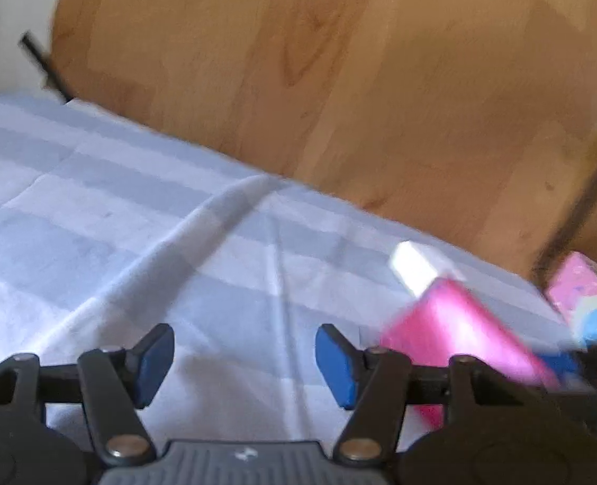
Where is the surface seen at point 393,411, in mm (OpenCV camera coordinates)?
(20, 34, 75)

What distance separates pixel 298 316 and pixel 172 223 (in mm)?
92

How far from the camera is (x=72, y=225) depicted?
7.37 inches

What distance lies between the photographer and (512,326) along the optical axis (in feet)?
0.975

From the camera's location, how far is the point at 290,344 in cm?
18.2

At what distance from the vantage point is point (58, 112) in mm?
315

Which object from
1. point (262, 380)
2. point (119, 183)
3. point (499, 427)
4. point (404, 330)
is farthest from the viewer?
point (119, 183)

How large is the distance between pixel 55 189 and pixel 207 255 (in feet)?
0.348

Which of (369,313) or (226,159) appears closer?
(369,313)

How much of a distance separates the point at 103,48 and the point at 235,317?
0.333 meters

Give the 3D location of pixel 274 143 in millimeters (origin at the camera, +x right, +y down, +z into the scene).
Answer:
(-24, -103, 402)

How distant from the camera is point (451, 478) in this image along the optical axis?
0.051 meters

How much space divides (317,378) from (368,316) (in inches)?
2.75

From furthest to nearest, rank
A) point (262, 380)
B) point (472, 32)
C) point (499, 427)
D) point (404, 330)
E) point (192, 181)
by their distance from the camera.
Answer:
point (472, 32), point (192, 181), point (404, 330), point (262, 380), point (499, 427)

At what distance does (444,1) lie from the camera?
1.055 ft

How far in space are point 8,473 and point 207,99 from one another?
383 millimetres

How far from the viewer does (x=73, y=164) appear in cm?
24.2

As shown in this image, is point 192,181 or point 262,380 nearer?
point 262,380

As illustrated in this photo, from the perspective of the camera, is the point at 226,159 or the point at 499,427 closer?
the point at 499,427

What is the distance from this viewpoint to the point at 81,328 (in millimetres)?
135

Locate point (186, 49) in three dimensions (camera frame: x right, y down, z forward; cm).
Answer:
(-10.6, -19.2, 34.7)

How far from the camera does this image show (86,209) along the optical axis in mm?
205

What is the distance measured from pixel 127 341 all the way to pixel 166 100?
0.999 ft
